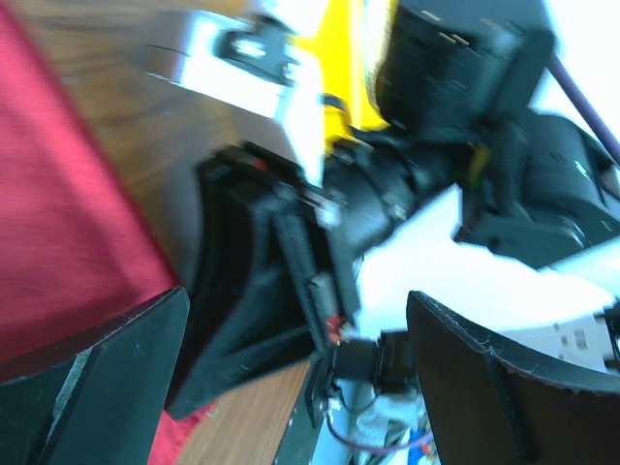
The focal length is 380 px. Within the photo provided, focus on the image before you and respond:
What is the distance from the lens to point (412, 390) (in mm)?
474

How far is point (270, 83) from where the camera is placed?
129 millimetres

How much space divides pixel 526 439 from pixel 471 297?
28.33 inches

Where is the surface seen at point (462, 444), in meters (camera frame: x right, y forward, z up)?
(0.036, 0.093, -0.052)

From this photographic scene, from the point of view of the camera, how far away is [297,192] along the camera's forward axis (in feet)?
0.484

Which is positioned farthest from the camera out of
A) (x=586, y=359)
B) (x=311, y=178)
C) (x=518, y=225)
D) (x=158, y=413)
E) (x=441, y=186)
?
(x=586, y=359)

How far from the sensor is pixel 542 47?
0.145 metres

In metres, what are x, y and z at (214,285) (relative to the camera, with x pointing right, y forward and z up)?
(-0.049, 0.182, -0.024)

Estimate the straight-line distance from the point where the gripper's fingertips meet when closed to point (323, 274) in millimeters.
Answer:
24

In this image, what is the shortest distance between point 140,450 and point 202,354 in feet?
0.194

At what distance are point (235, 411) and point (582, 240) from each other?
0.249 metres

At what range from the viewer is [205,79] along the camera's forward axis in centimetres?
11.8

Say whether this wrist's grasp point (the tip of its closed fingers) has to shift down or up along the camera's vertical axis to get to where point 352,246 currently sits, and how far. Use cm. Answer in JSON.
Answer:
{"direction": "up", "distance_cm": 1.9}

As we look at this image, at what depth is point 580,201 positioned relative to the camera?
0.588ft

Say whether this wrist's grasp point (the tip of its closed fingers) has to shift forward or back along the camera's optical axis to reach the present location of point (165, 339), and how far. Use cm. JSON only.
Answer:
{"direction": "back", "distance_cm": 2.3}

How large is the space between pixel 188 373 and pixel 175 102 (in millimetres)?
129

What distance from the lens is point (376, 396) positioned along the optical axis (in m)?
0.505

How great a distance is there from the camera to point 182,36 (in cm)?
11.6

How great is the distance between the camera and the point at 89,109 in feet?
0.452

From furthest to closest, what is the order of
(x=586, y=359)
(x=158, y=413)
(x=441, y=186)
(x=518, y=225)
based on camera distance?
(x=586, y=359) → (x=441, y=186) → (x=518, y=225) → (x=158, y=413)

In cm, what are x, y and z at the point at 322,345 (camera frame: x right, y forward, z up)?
(0.3, 18.8, -5.5)

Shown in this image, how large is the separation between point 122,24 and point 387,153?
131 millimetres

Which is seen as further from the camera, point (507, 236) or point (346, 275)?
point (507, 236)

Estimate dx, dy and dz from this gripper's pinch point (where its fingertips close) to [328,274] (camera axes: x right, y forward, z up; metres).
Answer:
(0.014, 0.021, 0.007)

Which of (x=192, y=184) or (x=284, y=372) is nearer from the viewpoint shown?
(x=192, y=184)

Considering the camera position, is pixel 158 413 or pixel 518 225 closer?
pixel 158 413

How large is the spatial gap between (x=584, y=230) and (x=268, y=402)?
0.926ft
